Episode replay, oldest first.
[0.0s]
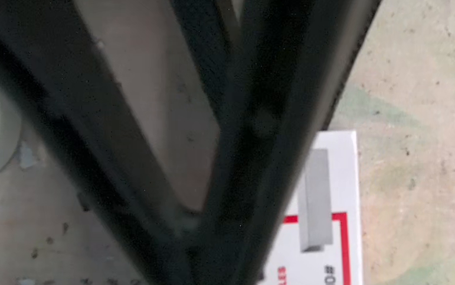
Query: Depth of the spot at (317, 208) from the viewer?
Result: 88 mm
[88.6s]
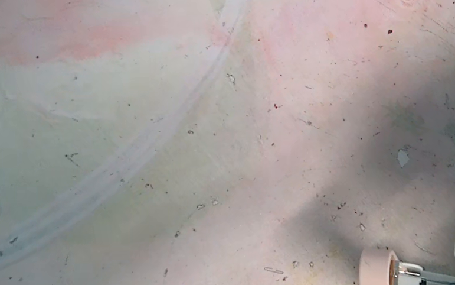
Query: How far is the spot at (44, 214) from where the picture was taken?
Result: 266 mm
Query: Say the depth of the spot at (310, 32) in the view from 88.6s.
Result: 309 mm
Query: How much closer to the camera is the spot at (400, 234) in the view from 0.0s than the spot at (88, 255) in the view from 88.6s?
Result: 167 mm
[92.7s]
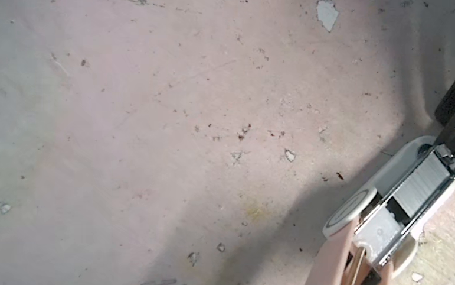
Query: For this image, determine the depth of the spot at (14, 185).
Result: 159 mm
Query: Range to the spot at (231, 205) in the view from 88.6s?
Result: 266 mm
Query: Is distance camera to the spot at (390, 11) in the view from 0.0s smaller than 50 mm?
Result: no
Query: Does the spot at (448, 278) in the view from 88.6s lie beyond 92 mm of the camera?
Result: yes
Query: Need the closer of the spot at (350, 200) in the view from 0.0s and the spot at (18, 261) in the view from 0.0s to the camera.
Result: the spot at (350, 200) in the view from 0.0s
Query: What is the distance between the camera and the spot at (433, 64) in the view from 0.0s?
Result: 93 mm
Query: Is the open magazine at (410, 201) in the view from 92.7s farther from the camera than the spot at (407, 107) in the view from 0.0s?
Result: yes
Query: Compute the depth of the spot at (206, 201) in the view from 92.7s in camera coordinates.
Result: 158 mm
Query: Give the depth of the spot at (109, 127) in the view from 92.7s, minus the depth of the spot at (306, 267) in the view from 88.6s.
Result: -89 mm
